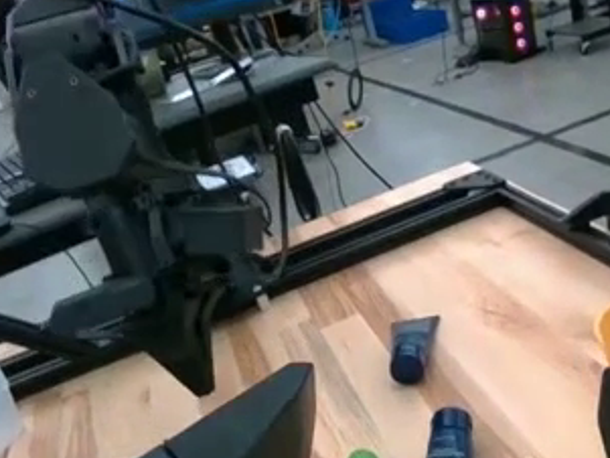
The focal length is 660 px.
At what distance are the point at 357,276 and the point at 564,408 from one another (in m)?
0.328

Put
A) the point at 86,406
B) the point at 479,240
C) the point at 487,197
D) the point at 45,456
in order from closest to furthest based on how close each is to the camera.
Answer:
the point at 45,456, the point at 86,406, the point at 479,240, the point at 487,197

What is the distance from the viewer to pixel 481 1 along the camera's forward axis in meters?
5.174

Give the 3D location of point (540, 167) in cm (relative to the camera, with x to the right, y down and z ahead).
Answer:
(114.6, -30.3, 312.3)

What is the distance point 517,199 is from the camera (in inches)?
30.17

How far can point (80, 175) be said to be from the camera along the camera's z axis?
39.8 cm

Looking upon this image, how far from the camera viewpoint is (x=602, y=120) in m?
3.440

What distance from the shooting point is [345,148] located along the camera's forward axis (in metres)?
4.186

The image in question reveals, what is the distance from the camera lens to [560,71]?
452.7 cm

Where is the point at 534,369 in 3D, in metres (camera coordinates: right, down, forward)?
(0.183, 0.113, 0.504)

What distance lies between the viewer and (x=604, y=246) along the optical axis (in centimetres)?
61.2

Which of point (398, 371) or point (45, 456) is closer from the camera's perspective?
point (398, 371)

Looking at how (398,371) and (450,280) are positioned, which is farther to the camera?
(450,280)

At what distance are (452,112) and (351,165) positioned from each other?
3.080ft

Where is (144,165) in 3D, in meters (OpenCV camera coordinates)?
(-0.098, -0.039, 0.433)

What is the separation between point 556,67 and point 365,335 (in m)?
4.513

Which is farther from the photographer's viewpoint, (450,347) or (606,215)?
(606,215)

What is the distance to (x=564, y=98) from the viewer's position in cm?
394.1

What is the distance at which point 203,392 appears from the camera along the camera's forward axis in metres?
0.489

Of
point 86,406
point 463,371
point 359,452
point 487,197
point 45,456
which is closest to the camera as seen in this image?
point 359,452

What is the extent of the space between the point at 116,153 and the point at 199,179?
0.104m

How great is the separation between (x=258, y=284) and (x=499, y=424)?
36.1cm

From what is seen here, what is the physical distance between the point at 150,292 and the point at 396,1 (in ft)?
20.378
